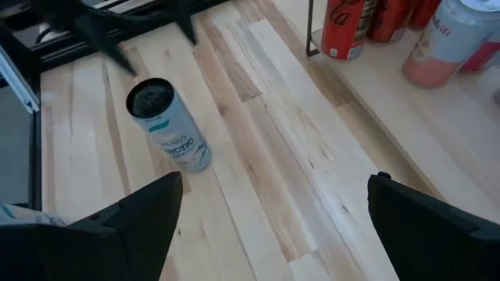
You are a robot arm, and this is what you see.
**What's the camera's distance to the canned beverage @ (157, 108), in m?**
0.280 m.

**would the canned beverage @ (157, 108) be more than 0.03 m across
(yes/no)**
Yes

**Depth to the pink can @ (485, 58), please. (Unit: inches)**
Close to 13.2 in.

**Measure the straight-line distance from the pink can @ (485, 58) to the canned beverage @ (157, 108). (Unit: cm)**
Straight line: 43.1 cm.

